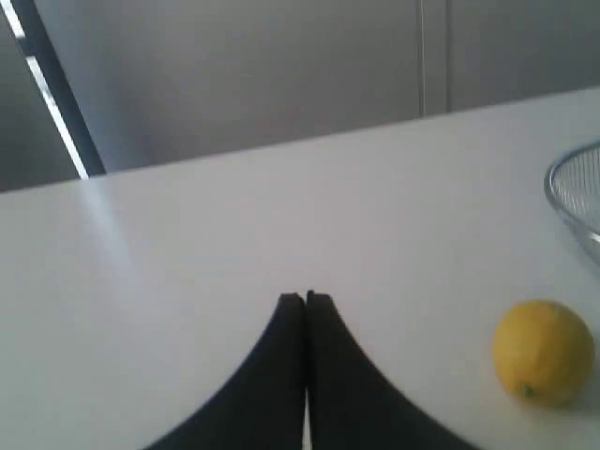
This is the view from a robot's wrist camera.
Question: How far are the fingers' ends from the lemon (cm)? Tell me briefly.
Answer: The straight-line distance between the gripper tips and the lemon is 20.3cm.

